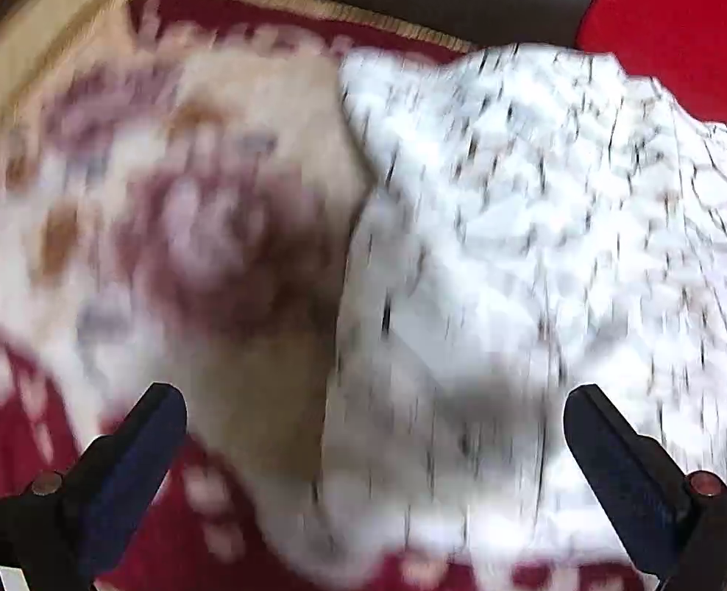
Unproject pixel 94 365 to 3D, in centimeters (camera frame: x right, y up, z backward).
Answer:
(-13.5, -3.8, -19.8)

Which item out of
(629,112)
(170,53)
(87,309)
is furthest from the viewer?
(170,53)

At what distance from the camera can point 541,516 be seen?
16.5cm

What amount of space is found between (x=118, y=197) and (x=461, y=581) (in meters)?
0.28

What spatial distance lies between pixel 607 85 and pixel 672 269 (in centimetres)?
13.8

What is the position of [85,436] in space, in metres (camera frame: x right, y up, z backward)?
(-0.134, -0.071, -0.182)

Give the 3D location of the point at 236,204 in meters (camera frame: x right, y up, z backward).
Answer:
(-0.074, 0.052, -0.252)

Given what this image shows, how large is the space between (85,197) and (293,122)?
0.15 metres

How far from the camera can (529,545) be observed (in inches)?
6.55

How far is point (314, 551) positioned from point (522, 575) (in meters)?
0.09

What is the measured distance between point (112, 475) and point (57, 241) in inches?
8.78

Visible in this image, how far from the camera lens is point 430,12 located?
0.36 meters

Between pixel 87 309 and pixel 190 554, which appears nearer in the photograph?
pixel 190 554

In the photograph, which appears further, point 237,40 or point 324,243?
point 237,40

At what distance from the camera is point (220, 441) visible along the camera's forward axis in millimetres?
191

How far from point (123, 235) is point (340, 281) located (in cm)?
13.0

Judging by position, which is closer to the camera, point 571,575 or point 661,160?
point 571,575

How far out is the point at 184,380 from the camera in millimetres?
201

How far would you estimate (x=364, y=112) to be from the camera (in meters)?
0.26

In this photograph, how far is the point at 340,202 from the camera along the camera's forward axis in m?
0.26

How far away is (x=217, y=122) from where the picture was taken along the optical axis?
28.5 centimetres

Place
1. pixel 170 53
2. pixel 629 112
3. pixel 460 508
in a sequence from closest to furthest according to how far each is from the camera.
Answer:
pixel 460 508 < pixel 629 112 < pixel 170 53

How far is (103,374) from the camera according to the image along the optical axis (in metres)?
0.20
